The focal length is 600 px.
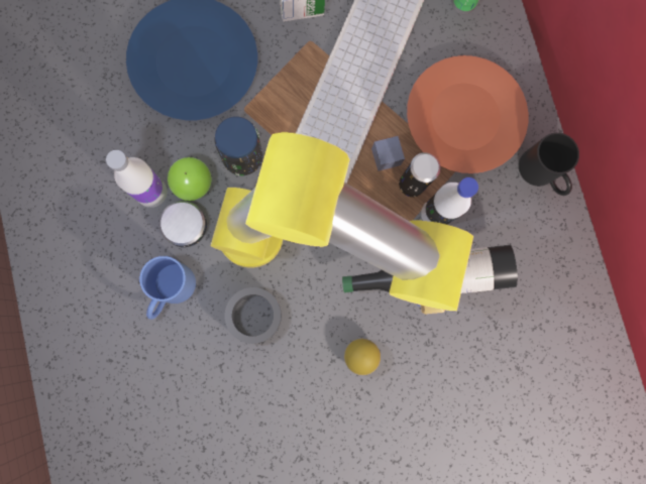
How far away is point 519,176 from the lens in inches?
47.51

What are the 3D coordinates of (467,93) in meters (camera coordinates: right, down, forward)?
(0.293, -0.301, 1.222)

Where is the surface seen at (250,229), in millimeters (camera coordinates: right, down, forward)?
(-100, -18, 840)

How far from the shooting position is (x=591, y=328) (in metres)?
1.170

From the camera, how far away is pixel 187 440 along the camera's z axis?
1110mm

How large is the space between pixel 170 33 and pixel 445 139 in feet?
1.944

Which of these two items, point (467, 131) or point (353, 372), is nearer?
point (353, 372)

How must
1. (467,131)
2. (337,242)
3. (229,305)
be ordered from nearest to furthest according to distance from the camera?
(337,242), (229,305), (467,131)

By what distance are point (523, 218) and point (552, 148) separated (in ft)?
0.485

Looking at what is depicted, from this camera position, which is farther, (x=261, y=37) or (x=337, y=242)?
(x=261, y=37)

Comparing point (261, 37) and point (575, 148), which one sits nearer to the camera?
point (575, 148)

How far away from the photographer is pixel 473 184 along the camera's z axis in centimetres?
96.1

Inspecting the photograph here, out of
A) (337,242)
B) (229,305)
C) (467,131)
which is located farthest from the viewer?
(467,131)

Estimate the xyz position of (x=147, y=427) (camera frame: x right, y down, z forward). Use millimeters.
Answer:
(-322, 340, 1110)

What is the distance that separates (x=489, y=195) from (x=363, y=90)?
324 mm

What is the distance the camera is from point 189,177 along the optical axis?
1104mm

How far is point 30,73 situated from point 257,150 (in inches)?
19.75

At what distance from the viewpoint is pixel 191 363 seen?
1.130 m

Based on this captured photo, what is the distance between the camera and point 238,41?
121.1 centimetres

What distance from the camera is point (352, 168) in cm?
119.4

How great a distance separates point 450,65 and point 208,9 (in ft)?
1.640

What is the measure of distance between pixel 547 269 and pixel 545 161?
0.217 metres

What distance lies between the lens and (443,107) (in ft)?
3.988
